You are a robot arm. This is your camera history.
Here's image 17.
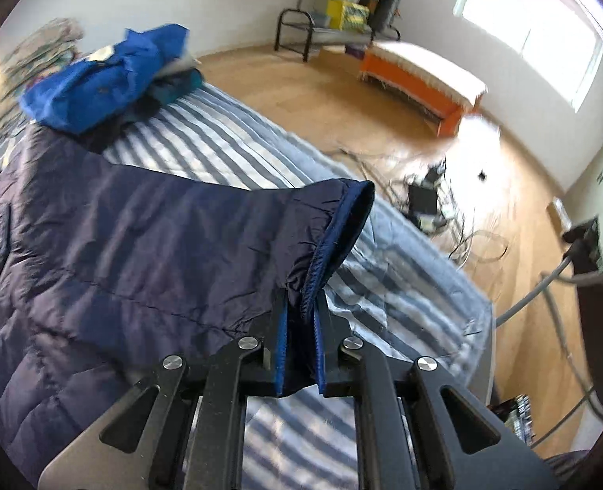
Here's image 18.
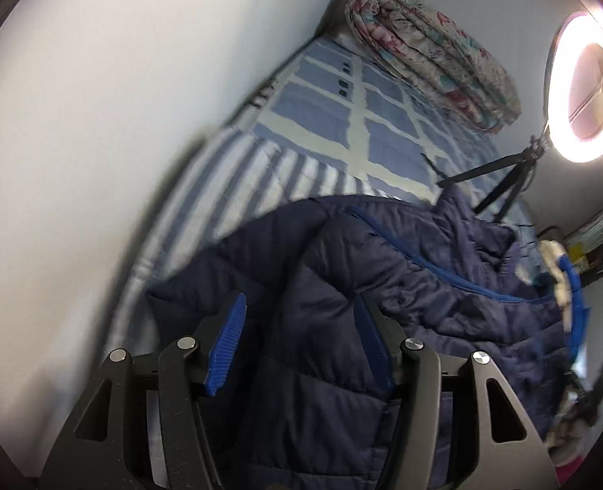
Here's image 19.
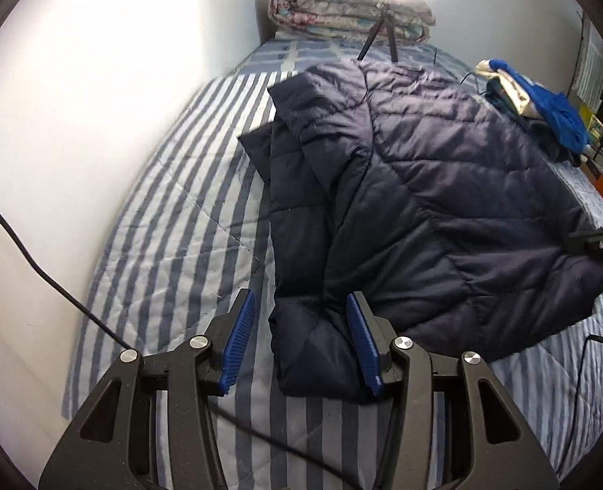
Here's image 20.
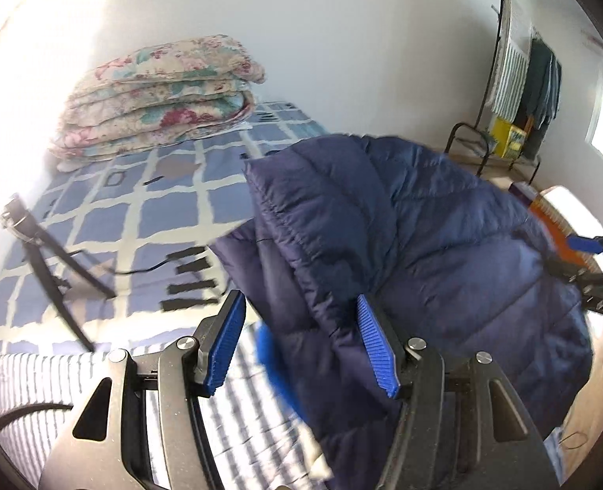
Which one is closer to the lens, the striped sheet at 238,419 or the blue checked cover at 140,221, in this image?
The striped sheet is nearer the lens.

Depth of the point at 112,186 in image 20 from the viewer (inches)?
That's 16.9 in.

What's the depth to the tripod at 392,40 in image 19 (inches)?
Estimated at 14.8 in.

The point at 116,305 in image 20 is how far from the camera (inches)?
Roughly 10.4 in.

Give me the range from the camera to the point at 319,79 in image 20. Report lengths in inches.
It's roughly 39.4 in from the lens.

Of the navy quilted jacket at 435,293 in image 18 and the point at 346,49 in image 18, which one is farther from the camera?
The point at 346,49 in image 18 is further.

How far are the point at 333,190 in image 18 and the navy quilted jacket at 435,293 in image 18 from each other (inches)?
Best guess: 5.3 in.

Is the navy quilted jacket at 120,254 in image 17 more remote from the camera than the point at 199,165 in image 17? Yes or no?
no

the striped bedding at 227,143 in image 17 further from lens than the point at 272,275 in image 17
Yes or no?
yes

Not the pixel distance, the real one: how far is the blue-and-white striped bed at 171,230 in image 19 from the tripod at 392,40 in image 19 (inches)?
They're about 22.8 in apart.

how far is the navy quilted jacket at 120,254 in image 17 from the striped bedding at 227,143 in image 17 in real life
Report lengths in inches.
My estimate is 7.4 in.

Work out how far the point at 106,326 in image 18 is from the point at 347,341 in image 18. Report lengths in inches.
6.5 in or so.

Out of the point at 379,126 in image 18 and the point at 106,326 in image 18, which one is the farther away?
I'd go with the point at 379,126 in image 18.

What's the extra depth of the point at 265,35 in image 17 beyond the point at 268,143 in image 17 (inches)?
Close to 39.8 in.

